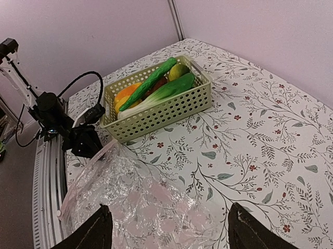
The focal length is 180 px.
- the basket at 166,111 camera depth: 43.0 cm
- the basket at 166,111–the long ridged cucumber at 151,83 distance: 11.4 cm
- the spot at pixel 280,83 ↔ the spot at pixel 117,195 distance: 54.0 cm
- less depth (the long ridged cucumber at 151,83 vs the spot at pixel 121,9): the long ridged cucumber at 151,83
- viewer distance to the spot at pixel 110,103: 54.0 cm
- est. distance the spot at pixel 81,160 to the spot at pixel 223,91: 45.4 cm
